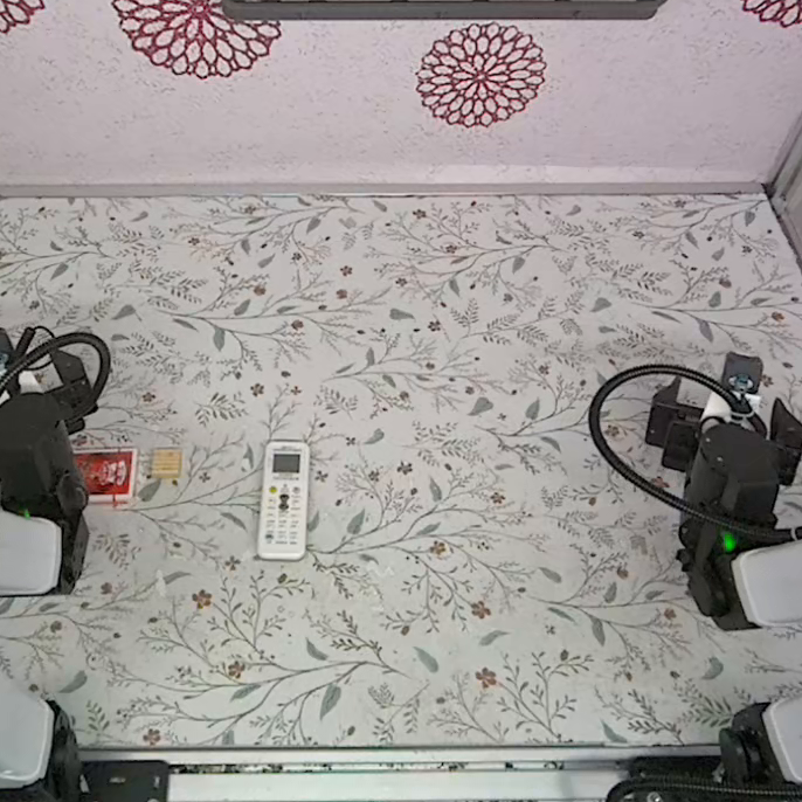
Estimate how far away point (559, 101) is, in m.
1.18
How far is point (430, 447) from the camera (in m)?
0.98
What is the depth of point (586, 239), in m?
1.18
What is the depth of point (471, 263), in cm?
115.3
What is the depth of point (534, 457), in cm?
97.4
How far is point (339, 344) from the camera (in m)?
1.07
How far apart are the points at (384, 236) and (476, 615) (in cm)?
51.5
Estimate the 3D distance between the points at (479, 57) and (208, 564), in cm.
70.1
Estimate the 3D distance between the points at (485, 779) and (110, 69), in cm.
90.3
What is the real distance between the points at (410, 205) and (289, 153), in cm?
18.9
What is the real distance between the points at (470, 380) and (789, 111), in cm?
59.7
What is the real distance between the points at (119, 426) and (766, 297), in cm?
82.8
